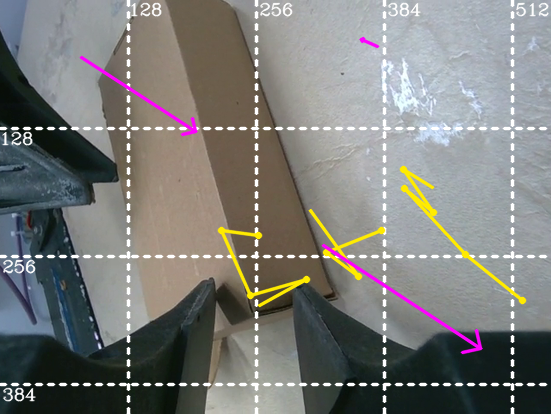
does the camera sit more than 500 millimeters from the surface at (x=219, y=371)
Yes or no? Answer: no
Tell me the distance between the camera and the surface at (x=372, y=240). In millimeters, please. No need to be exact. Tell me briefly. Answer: The surface at (x=372, y=240) sits 165 millimeters from the camera.
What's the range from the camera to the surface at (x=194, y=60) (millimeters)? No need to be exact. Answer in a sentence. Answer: The distance between the camera and the surface at (x=194, y=60) comes out to 178 millimeters.
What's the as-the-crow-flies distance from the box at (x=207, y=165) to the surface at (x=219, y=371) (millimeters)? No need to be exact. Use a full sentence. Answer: A straight line from the box at (x=207, y=165) to the surface at (x=219, y=371) would be 148 millimeters long.
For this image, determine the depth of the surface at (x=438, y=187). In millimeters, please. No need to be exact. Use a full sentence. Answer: The distance from the camera to the surface at (x=438, y=187) is 146 millimeters.
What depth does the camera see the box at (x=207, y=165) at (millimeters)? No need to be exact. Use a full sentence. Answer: The box at (x=207, y=165) lies at roughly 160 millimeters from the camera.
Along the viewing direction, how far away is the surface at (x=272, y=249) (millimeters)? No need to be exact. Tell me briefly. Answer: The depth of the surface at (x=272, y=249) is 160 millimeters.
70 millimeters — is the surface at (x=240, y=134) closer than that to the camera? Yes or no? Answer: no
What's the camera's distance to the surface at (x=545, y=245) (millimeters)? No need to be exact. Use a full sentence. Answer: The distance from the camera to the surface at (x=545, y=245) is 123 millimeters.
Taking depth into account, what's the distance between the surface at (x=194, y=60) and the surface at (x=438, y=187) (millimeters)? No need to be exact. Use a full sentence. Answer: The direct distance between the surface at (x=194, y=60) and the surface at (x=438, y=187) works out to 123 millimeters.
